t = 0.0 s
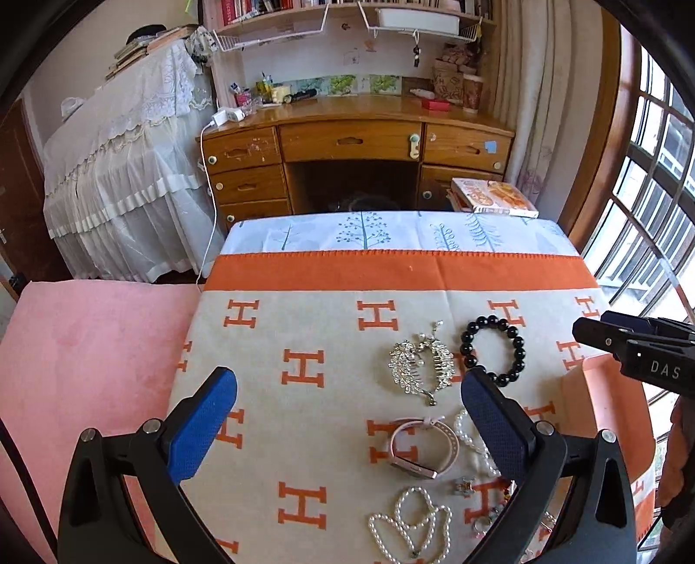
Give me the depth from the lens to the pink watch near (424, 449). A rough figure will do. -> 8in.
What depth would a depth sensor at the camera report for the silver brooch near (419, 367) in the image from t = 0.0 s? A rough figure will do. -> 11in.
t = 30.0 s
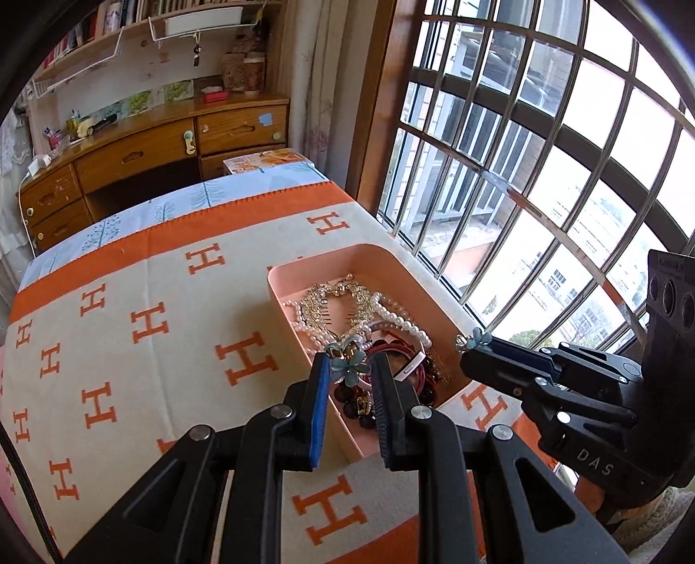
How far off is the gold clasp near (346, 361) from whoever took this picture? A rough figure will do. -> 5in.
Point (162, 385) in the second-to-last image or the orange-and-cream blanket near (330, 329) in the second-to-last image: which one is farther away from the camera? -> Point (162, 385) in the second-to-last image.
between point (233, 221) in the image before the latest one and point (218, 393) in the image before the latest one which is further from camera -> Point (233, 221) in the image before the latest one.
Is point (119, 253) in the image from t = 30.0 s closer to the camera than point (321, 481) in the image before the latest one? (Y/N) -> N.
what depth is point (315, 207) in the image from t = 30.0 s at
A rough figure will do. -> 15in.
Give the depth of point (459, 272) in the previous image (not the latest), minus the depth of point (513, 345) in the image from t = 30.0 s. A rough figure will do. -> 9in.
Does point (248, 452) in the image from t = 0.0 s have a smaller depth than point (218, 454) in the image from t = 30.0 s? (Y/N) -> N.
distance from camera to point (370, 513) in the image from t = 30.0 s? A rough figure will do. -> 6in.
